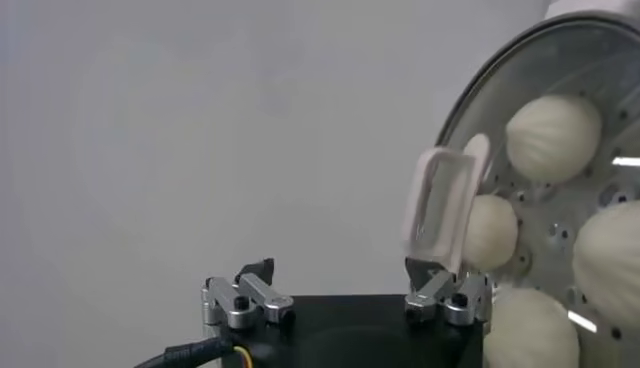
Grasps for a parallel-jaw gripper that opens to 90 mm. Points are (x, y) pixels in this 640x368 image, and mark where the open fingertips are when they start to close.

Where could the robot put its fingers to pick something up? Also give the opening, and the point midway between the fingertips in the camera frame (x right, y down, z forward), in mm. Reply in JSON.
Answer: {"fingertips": [[531, 184], [553, 92]], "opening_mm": 85, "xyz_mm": [201, -46, 295]}

